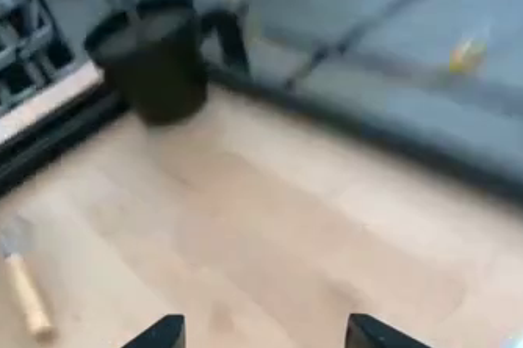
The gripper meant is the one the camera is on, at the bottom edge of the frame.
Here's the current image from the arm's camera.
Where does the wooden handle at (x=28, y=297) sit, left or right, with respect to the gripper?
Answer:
Left
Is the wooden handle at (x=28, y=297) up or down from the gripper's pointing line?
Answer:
Down
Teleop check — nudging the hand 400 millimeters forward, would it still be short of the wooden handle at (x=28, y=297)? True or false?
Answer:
False
